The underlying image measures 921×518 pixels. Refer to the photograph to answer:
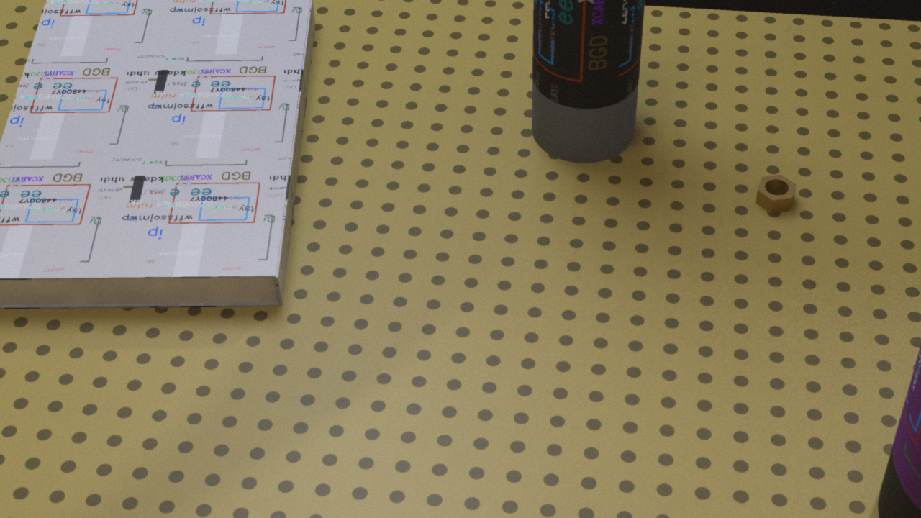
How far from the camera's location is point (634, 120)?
900 millimetres

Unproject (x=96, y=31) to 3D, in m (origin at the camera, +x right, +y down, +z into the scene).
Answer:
(-0.221, -0.138, 0.954)

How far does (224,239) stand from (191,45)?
17.0 centimetres

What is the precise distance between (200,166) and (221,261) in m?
0.076

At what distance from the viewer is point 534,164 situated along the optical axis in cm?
89.5

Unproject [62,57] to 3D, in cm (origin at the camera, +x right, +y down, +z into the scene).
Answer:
(-23.7, -12.0, 93.6)

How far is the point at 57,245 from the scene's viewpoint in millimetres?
823

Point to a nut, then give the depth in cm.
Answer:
(776, 187), 87.0 cm

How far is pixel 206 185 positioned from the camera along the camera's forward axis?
2.800 feet

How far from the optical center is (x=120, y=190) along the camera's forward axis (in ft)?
2.797

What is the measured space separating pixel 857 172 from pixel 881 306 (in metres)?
0.104

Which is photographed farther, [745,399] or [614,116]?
[614,116]

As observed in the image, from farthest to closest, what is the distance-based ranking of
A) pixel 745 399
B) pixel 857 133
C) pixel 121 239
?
pixel 857 133 > pixel 121 239 > pixel 745 399

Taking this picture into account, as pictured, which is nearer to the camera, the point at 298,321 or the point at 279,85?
the point at 298,321

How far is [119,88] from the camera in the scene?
915mm

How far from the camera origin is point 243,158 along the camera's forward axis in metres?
0.869

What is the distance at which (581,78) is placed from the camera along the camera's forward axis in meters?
0.851
